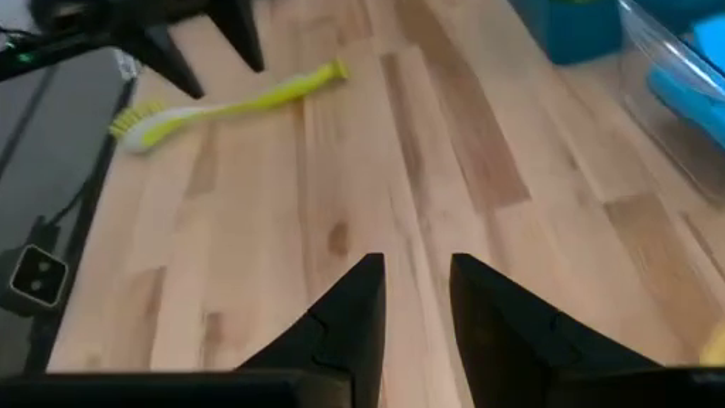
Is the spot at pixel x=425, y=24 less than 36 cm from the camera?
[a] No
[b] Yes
[a]
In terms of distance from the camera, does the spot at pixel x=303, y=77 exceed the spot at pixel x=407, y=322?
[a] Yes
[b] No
[a]
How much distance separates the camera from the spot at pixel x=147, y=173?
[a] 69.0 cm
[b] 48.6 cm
[b]
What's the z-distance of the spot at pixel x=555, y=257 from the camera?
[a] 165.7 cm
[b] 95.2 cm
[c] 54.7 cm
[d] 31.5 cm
[d]
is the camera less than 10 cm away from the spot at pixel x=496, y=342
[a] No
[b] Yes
[b]
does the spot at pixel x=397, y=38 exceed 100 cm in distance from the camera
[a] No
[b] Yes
[a]
